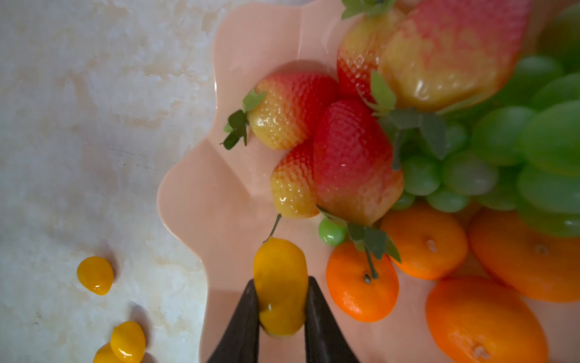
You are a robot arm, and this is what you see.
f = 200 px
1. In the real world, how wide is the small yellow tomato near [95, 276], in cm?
3.6 centimetres
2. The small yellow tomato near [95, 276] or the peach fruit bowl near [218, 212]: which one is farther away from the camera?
the small yellow tomato
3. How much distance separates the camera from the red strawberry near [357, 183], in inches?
3.6 inches
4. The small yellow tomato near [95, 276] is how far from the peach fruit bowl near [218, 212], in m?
0.176 metres
